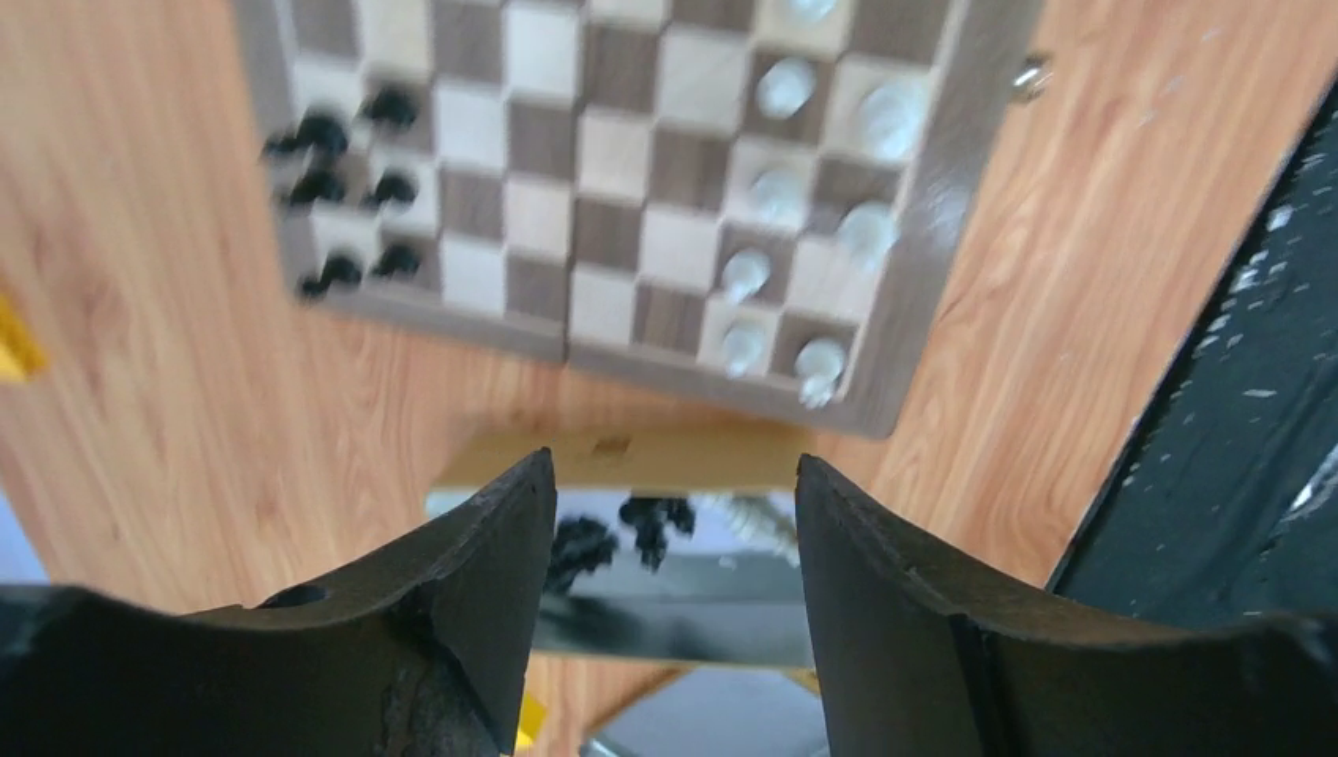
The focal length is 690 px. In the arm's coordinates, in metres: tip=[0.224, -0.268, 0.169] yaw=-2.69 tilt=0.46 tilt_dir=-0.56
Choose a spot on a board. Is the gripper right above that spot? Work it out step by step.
Board: at (631, 207)
Spot straight below the gripper: (764, 272)
Gap right in the picture ≈ -0.053 m
Gap up in the picture ≈ 0.020 m
Picture right, in the arm's axes = (cos(yaw), sin(yaw)) = (cos(-2.69), sin(-2.69)) = (-0.900, -0.436)
Picture up, in the arm's axes = (-sin(yaw), cos(yaw)) = (0.436, -0.900)
Move = gap right * picture right + gap up * picture up = -0.053 * (-0.900, -0.436) + 0.020 * (0.436, -0.900) = (0.056, 0.005) m
New position = tip + move = (0.224, -0.268) + (0.056, 0.005) = (0.280, -0.263) m
Distance to move = sqrt(0.056^2 + 0.005^2) = 0.056 m
Lined up (within 0.02 m)? 0.056 >= 0.02, so no
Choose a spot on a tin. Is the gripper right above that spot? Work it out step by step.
Tin: at (696, 461)
Spot straight below the gripper: (764, 272)
Gap right in the picture ≈ -0.024 m
Gap up in the picture ≈ -0.093 m
Picture right, in the arm's axes = (cos(yaw), sin(yaw)) = (cos(-2.69), sin(-2.69)) = (-0.900, -0.436)
Picture up, in the arm's axes = (-sin(yaw), cos(yaw)) = (0.436, -0.900)
Move = gap right * picture right + gap up * picture up = -0.024 * (-0.900, -0.436) + (-0.093) * (0.436, -0.900) = (-0.019, 0.094) m
New position = tip + move = (0.224, -0.268) + (-0.019, 0.094) = (0.205, -0.174) m
Distance to move = sqrt((-0.019)^2 + 0.094^2) = 0.096 m
Lined up (within 0.02 m)? 0.096 >= 0.02, so no
